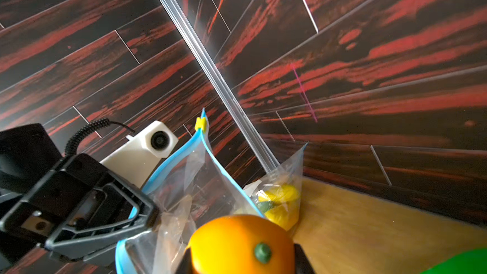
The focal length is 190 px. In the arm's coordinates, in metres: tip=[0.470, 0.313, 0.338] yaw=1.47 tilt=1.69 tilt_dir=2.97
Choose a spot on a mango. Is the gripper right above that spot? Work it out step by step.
Mango: at (238, 268)
Where the gripper would land: (237, 257)
Offset right in the picture ≈ 0.008 m
Offset up in the picture ≈ -0.019 m
Picture right, in the arm's axes = (cos(yaw), sin(yaw)) = (cos(1.47), sin(1.47)) = (0.101, 0.995)
Picture up, in the arm's axes = (-sin(yaw), cos(yaw)) = (-0.995, 0.101)
Move = offset right × picture right + offset up × picture up = 0.008 × (0.101, 0.995) + (-0.019) × (-0.995, 0.101) = (0.020, 0.006) m
Goal = tip + move = (0.470, 0.313) + (0.020, 0.006) = (0.490, 0.319) m
Length of the move = √(0.020² + 0.006²) = 0.021 m
Lined up (within 0.02 m)? 0.021 ≥ 0.02, so no
